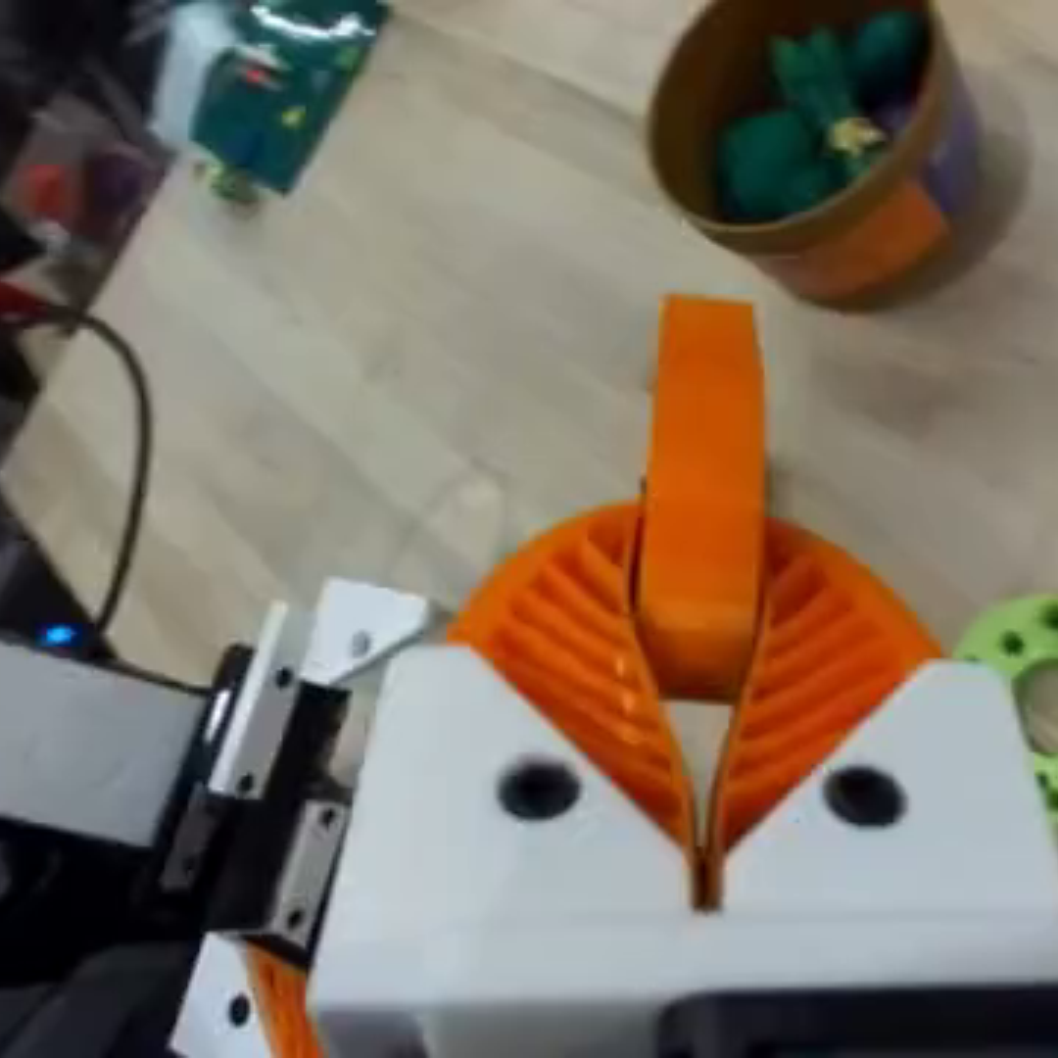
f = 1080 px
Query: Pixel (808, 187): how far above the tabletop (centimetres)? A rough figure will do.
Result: about 5 centimeters
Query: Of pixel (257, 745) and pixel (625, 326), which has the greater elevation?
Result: pixel (257, 745)
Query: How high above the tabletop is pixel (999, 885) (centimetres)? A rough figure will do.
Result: about 37 centimeters
